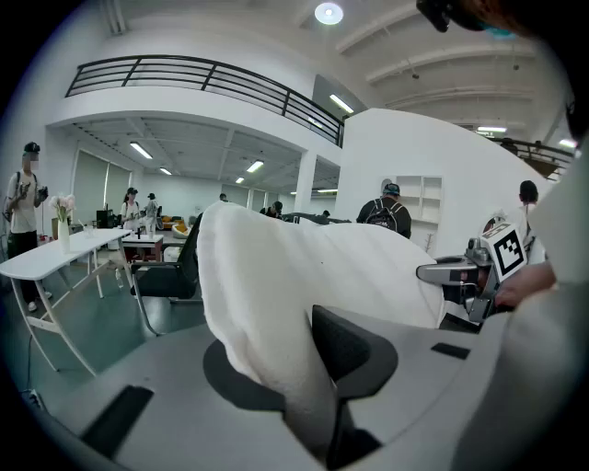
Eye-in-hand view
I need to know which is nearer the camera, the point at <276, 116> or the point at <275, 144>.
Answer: point at <276, 116>
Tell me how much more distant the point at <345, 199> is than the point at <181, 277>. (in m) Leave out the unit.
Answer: 1.99
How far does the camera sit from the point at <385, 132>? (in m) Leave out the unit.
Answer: 1.90
